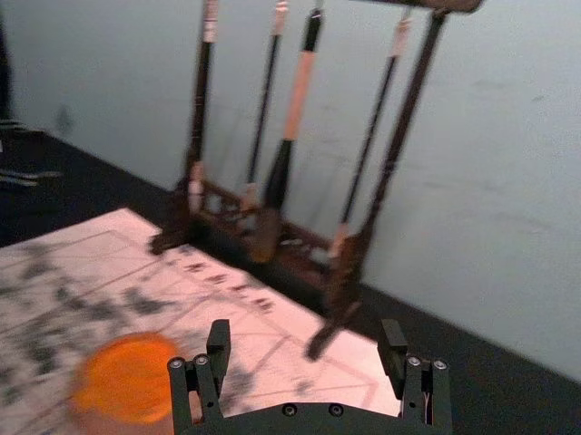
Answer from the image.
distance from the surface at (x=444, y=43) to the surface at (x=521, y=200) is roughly 0.193 m
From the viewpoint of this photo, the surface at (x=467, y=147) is 0.401 m away.
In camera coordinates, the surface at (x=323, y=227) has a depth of 0.523 m.
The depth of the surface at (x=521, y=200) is 0.389 m.
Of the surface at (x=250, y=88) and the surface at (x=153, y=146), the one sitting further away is the surface at (x=153, y=146).
